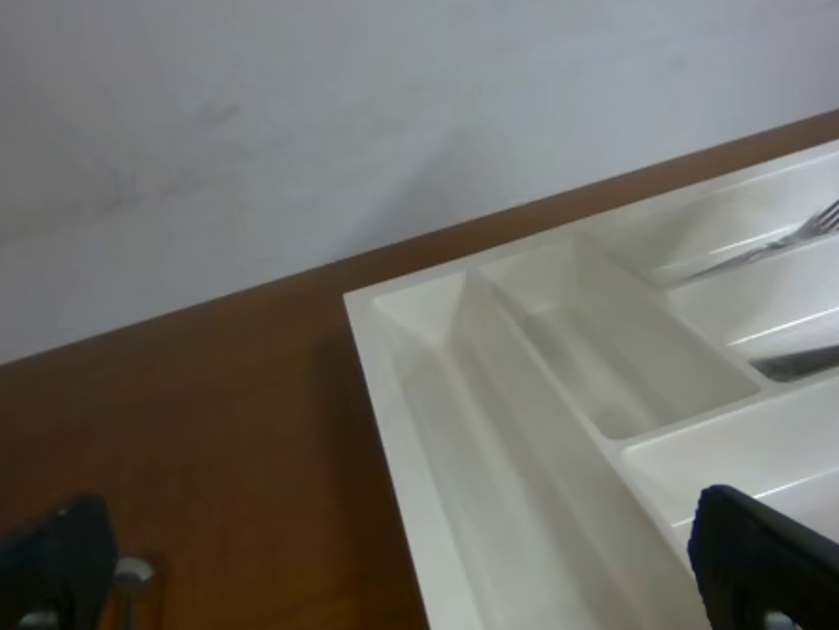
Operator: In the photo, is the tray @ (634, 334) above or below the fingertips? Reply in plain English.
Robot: The tray @ (634, 334) appears above the fingertips in the photo.
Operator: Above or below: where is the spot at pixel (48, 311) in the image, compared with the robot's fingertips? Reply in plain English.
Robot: In the image, the spot at pixel (48, 311) is above the robot's fingertips.
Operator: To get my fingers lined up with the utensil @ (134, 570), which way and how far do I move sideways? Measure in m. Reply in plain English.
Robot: 0.141 m to the left, roughly.
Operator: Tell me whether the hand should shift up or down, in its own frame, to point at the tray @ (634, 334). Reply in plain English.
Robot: Go down.
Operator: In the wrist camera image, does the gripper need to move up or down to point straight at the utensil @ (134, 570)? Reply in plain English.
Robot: Down, in the image.
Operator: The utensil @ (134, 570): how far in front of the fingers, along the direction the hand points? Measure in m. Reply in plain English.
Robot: Roughly 0.152 m ahead of the tips.
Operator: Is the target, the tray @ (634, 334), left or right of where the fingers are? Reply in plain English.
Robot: Right, I think.
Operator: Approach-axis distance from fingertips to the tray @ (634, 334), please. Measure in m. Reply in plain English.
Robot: 0.258 m ahead.
